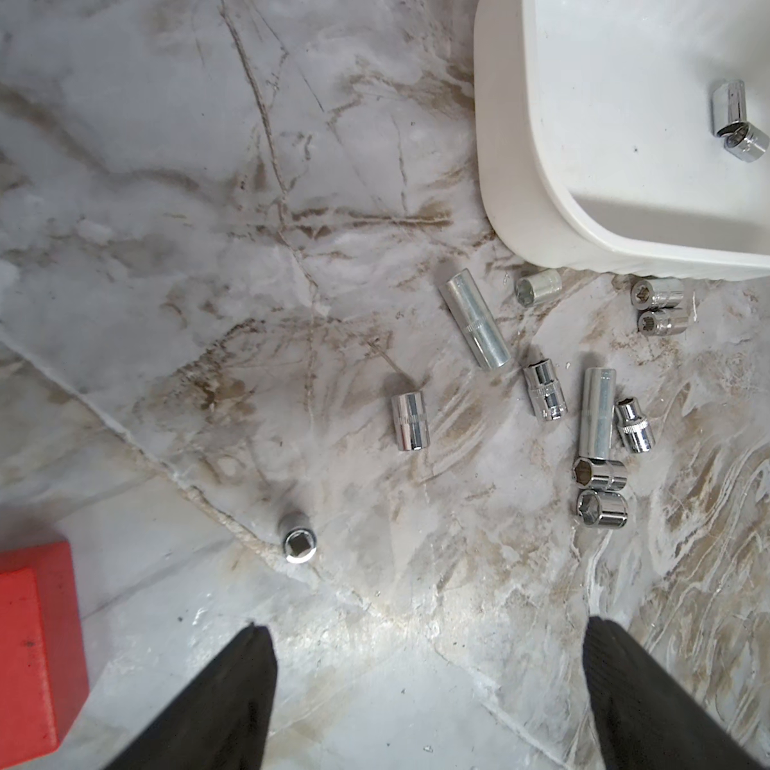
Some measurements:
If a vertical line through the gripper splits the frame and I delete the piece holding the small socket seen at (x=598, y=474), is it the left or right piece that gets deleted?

right

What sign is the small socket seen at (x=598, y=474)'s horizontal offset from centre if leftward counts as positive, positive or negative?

negative

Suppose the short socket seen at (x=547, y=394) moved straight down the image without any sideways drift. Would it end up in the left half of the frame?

no

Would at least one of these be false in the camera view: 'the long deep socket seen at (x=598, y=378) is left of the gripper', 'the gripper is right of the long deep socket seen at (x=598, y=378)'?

yes

